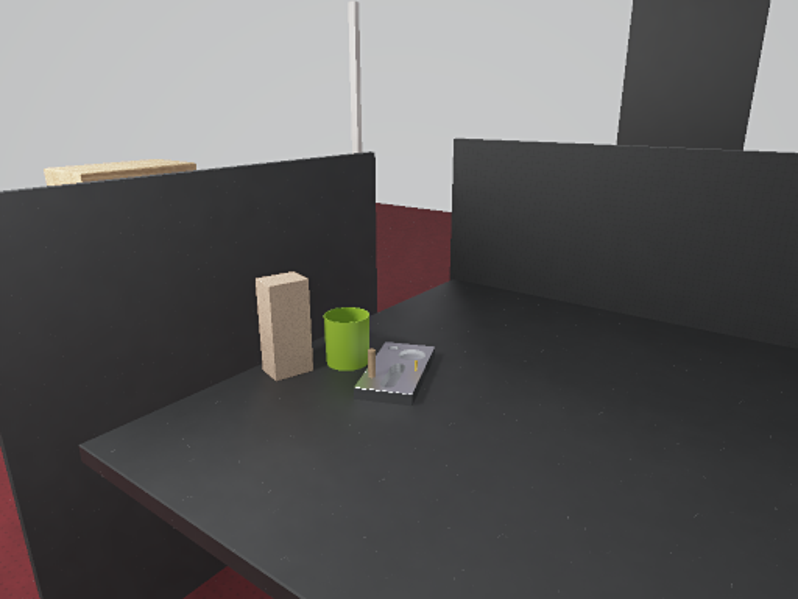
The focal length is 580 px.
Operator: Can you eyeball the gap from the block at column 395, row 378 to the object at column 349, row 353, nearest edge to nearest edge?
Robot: 1.6 centimetres
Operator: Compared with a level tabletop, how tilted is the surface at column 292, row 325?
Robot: 90 deg
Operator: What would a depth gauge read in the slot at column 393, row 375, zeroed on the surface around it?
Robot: 1.7 centimetres
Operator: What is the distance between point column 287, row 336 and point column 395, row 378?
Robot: 19.7 centimetres
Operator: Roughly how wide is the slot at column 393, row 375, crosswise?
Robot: 2.6 centimetres
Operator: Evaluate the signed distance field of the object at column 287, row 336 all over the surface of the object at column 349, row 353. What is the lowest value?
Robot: 2.9 centimetres
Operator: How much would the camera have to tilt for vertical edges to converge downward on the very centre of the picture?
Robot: 71 deg
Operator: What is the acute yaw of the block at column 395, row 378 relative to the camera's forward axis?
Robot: 14 deg
